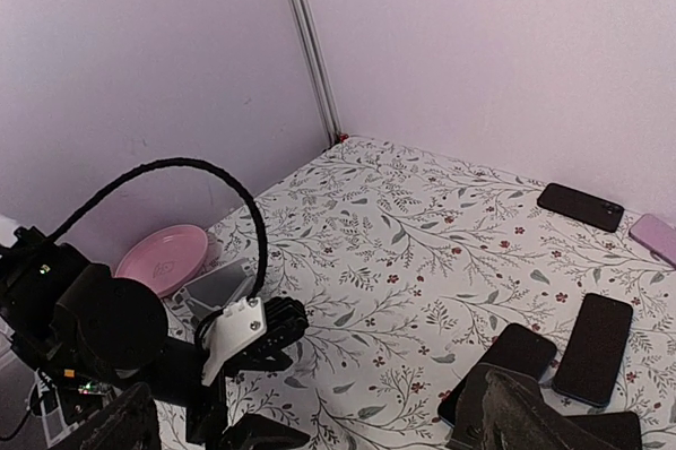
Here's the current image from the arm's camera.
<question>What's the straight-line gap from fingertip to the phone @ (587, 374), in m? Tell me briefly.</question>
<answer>Around 0.384 meters to the phone @ (587, 374).</answer>
